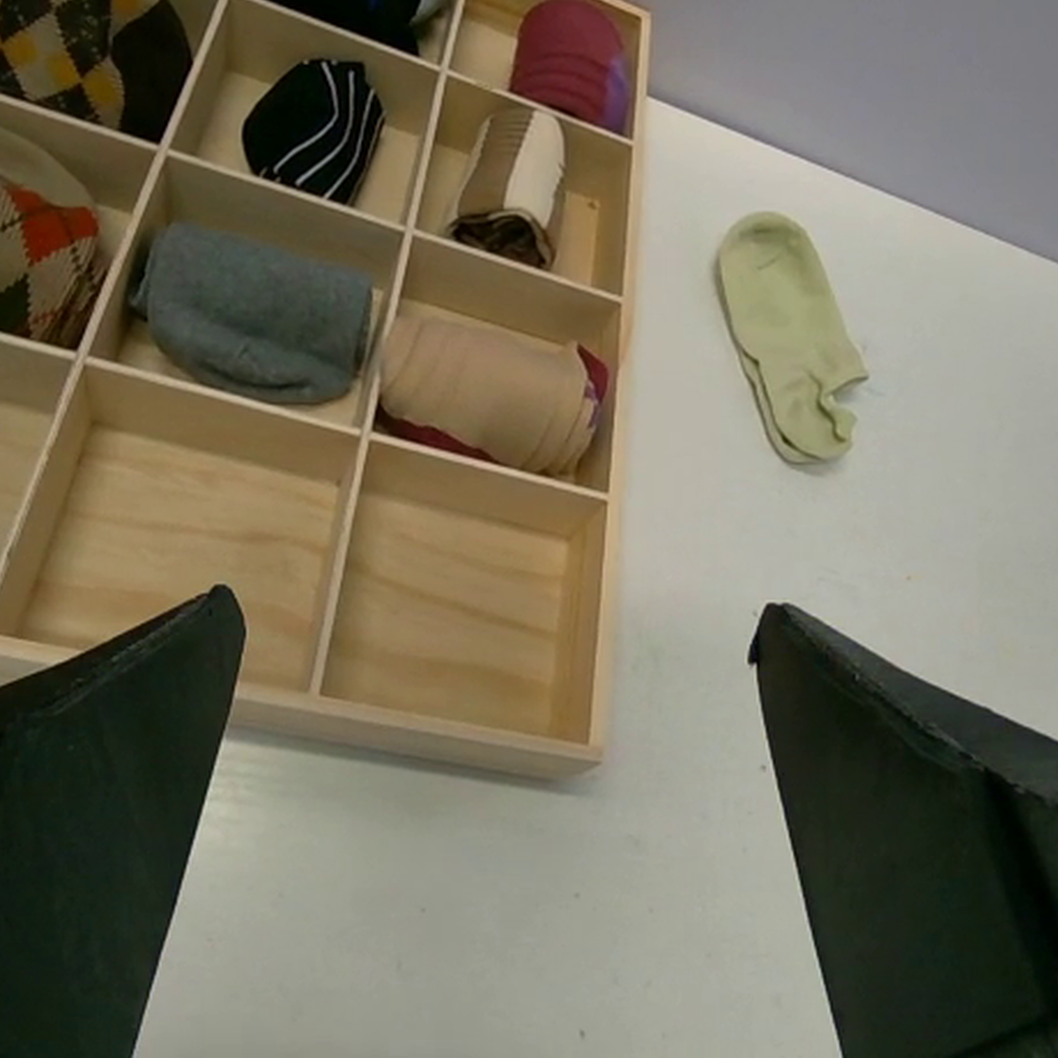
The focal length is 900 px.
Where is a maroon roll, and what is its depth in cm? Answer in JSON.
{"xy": [569, 47], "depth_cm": 49.0}
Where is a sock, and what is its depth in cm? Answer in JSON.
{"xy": [799, 357], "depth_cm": 51.8}
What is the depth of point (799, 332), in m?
0.528
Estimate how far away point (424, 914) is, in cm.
34.9
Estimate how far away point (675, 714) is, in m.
0.419
